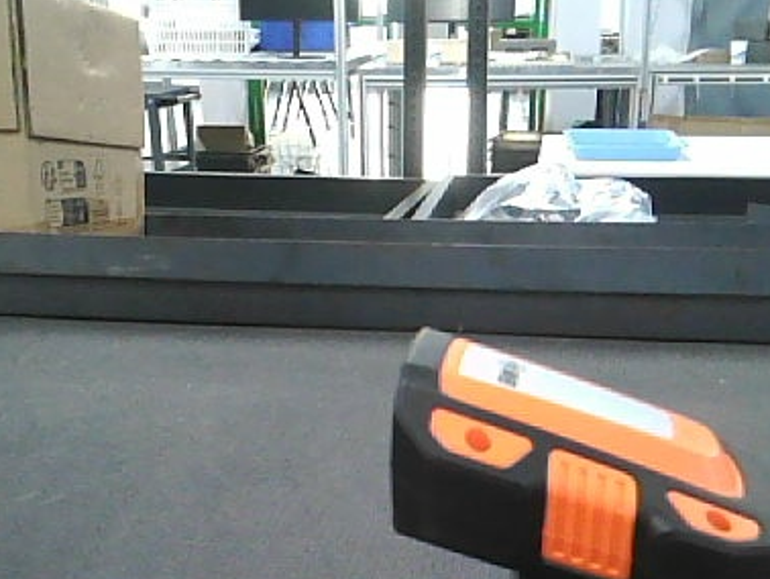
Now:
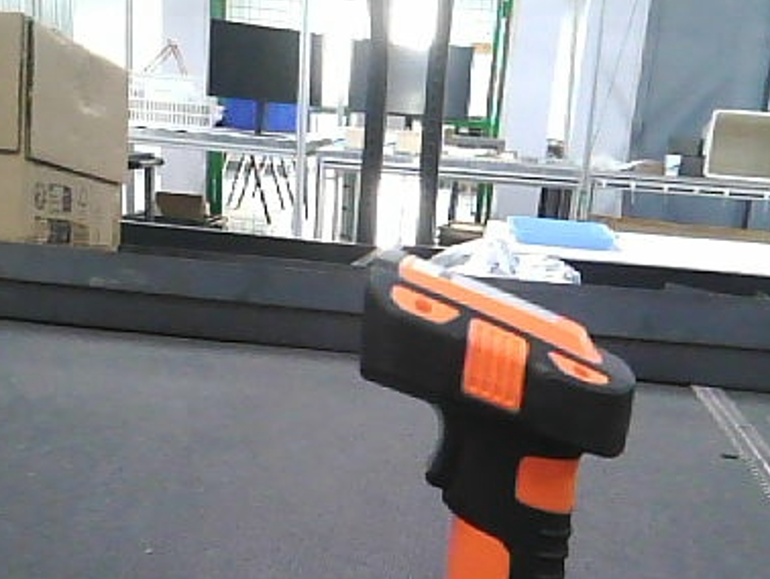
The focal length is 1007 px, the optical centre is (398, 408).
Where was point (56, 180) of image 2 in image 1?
[65, 155]
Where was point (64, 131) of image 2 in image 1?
[68, 100]
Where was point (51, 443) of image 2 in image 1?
[65, 487]
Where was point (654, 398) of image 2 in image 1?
[753, 365]
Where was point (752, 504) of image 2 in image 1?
out of view
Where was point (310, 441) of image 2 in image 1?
[358, 462]
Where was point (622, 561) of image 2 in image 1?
out of view
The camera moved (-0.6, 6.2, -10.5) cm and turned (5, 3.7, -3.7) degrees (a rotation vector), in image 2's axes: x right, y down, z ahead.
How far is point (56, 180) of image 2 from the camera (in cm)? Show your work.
In image 1: (65, 155)
Lens distortion: small
Without the rotation = (65, 155) rotated by (-5, -3.7, 3.7) degrees = (13, 219)
Disparity in x = 13 - 56 = -43 px
Pixels from centre = 13 - 398 = -385 px
Depth = (focal length × move right - pixels from centre × move ahead) / disparity = (1007 × (-0.6) - (-385) × (-10.5)) / (-43) = (-604.2 - 4042.5) / (-43) = -4646.7 / (-43) = 108.1 cm
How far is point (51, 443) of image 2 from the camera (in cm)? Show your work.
In image 1: (65, 487)
Lens distortion: small
Without the rotation = (65, 487) rotated by (-5, -3.7, 3.7) degrees = (-20, 555)
Disparity in y = 555 - 443 = 112 px
Pixels from centre = 555 - 408 = 147 px
Depth = (focal length × move down - pixels from centre × move ahead) / disparity = (1007 × 6.2 - 147 × (-10.5)) / 112 = (6243.4 - (-1543.5)) / 112 = 7786.9 / 112 = 69.5 cm
